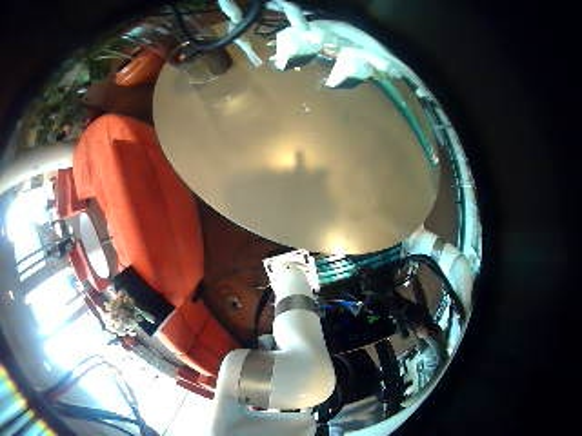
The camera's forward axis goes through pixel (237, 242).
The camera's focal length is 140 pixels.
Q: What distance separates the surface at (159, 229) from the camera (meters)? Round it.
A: About 0.69 meters
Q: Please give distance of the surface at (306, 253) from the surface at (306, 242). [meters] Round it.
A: About 0.08 meters
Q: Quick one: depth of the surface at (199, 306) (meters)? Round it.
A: About 1.29 meters
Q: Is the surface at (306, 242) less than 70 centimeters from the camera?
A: Yes
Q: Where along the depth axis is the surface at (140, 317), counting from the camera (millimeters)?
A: About 673 millimeters
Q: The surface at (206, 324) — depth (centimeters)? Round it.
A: About 135 centimeters
